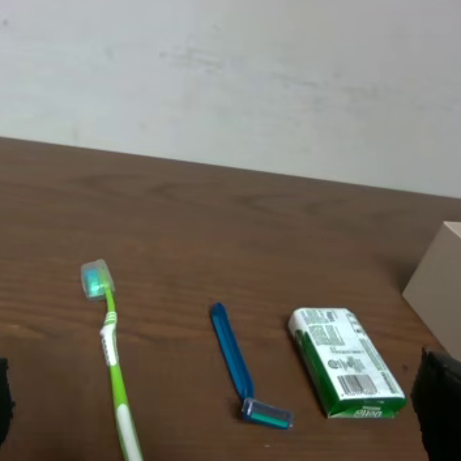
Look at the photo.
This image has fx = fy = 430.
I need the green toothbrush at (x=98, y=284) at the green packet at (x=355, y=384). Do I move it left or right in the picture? right
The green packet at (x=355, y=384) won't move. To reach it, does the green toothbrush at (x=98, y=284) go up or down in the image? down
